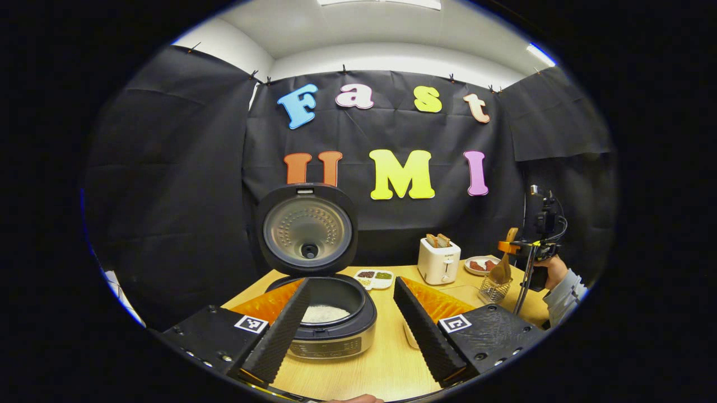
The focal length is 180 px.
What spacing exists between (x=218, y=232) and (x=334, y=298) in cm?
69.8

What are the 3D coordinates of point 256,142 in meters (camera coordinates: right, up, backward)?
(-0.580, 0.399, -0.846)

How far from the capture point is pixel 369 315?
0.818 ft

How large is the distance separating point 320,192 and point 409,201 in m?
0.66

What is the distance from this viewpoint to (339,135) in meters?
0.89

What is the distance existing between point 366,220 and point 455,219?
0.50 metres

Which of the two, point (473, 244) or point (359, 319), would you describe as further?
point (473, 244)

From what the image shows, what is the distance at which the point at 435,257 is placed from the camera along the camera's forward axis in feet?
1.81

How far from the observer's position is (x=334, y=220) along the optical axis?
37.0cm

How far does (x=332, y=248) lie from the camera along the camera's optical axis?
387mm

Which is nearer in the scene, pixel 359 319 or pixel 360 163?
pixel 359 319

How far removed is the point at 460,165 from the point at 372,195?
21.20 inches

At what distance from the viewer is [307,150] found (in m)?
0.89

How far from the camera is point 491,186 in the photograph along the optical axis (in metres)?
0.86

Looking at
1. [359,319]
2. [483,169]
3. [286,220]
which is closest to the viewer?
[359,319]

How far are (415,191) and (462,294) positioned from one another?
61.4cm

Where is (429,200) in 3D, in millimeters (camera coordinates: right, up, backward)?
(377, 23, -896)

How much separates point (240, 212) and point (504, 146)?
1.67 metres

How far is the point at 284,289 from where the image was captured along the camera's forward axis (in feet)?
0.39

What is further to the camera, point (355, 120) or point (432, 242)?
point (355, 120)

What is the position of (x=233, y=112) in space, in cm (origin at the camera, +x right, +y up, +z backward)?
(-71.3, 59.7, -70.2)

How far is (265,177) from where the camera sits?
0.86m

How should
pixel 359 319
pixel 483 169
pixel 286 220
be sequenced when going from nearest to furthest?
pixel 359 319
pixel 286 220
pixel 483 169
